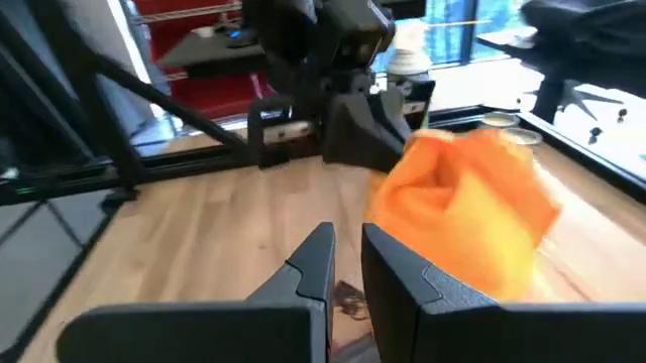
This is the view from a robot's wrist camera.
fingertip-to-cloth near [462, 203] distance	10 cm
